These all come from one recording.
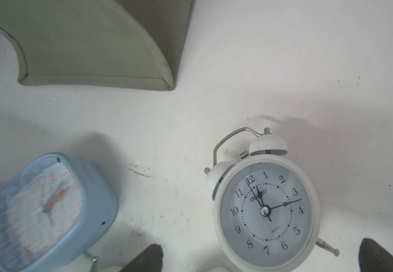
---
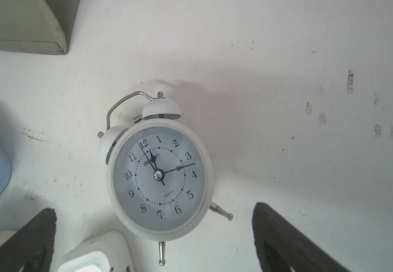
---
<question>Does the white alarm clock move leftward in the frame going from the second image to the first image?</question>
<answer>No.</answer>
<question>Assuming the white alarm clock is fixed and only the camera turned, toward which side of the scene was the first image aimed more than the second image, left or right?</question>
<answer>Left.</answer>
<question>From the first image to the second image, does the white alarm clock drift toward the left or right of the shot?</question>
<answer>Left.</answer>
